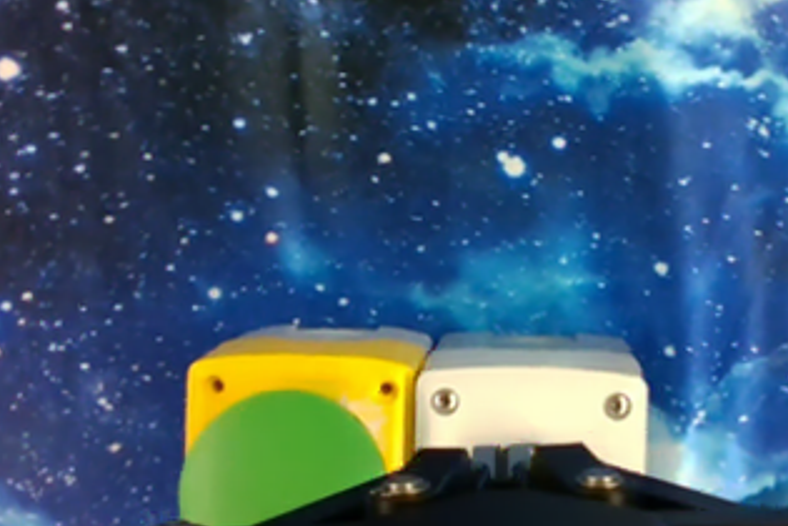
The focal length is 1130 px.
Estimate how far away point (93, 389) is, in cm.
41.3
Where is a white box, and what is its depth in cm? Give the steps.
Location: (534, 391)
Edges: (416, 398), (648, 403)
Size in the image = √((648 - 416)² + (403 - 398)²) = 232 px
Actual size ≈ 7.0 cm
Distance from the camera = focal length · actual size / size in the image = 1130 · 7.0 / 232 = 34.1 cm
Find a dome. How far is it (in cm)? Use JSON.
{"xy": [281, 459], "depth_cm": 32.6}
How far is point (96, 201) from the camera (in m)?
0.41
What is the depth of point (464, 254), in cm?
40.9
